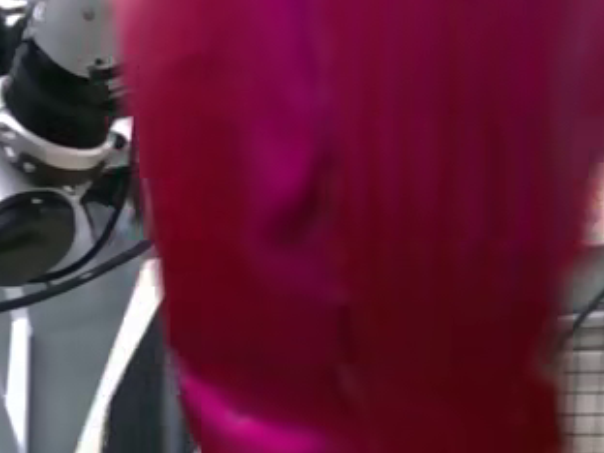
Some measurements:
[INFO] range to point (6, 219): 13.8 in
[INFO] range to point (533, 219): 2.2 in
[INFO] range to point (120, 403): 2.7 in
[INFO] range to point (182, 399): 2.5 in
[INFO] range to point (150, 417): 2.7 in
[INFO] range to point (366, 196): 2.2 in
